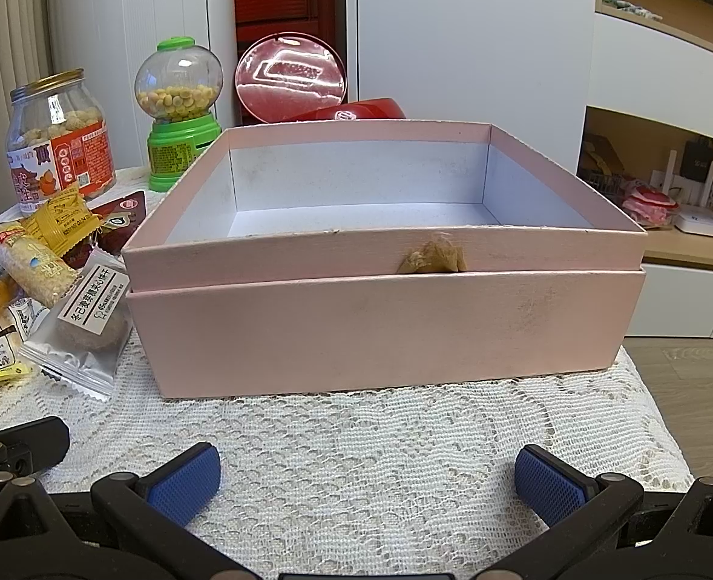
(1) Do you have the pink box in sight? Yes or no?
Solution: Yes.
